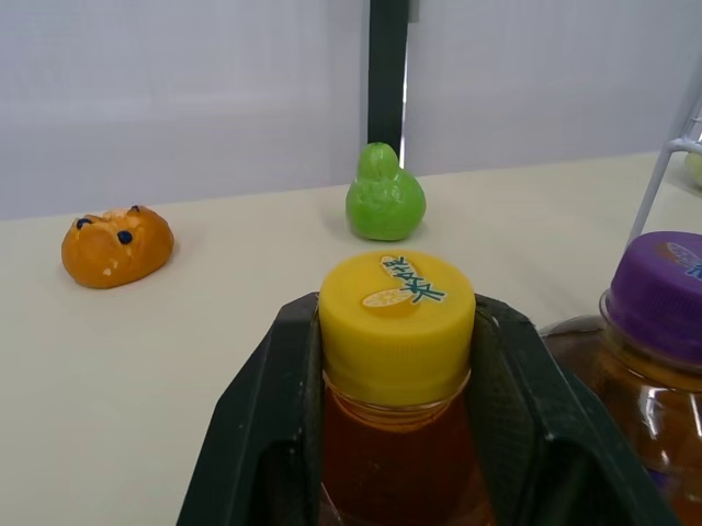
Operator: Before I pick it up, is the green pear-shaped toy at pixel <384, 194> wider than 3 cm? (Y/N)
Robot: Y
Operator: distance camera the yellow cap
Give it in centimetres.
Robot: About 7.7 cm
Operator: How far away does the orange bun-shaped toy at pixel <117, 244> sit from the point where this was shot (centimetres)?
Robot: About 33.2 cm
